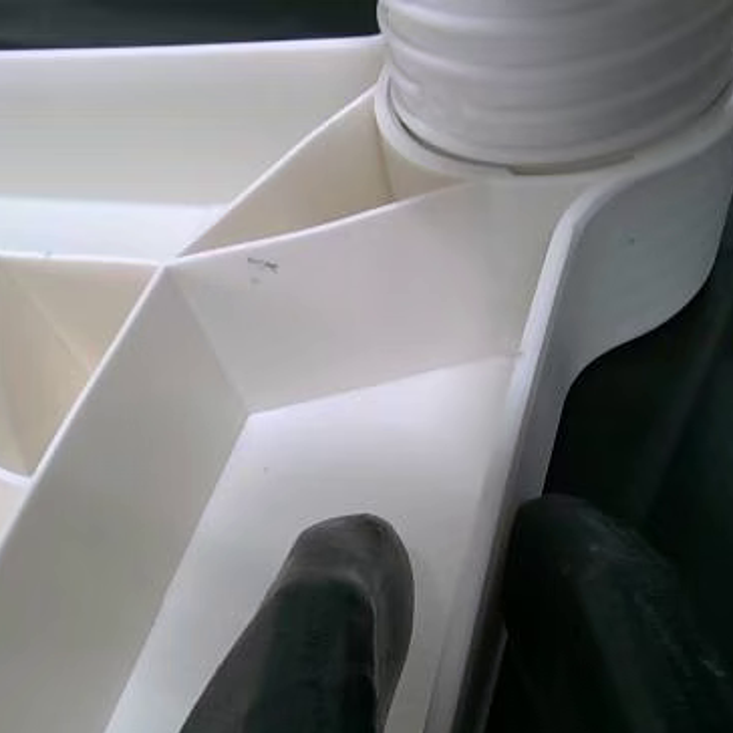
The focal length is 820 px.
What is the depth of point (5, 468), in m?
0.13
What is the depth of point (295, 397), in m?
0.15
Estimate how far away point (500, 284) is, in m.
0.13
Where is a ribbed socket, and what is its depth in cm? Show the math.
Pixel: (570, 71)
Edges: (389, 84), (725, 84)
Apparent span = 725 - 389 = 336 px
True span ≈ 4.5 cm
Depth = focal length × true span / apparent span = 820 × 4.5 / 336 = 11.0 cm
